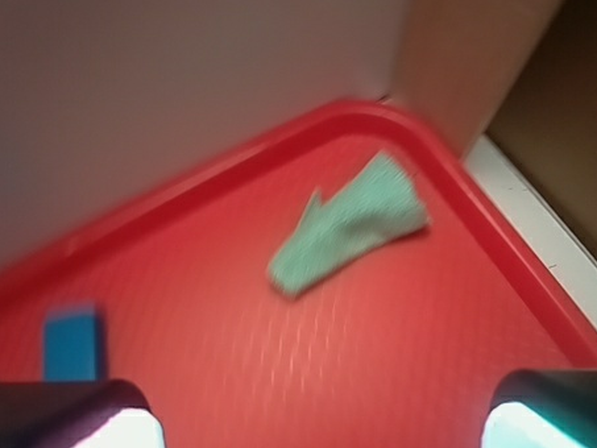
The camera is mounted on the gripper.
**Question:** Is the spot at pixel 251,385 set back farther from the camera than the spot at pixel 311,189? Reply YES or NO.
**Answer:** NO

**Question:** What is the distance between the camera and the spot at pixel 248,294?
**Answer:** 24 cm

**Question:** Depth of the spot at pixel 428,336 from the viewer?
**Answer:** 23 cm

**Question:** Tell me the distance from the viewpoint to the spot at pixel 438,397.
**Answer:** 22 cm

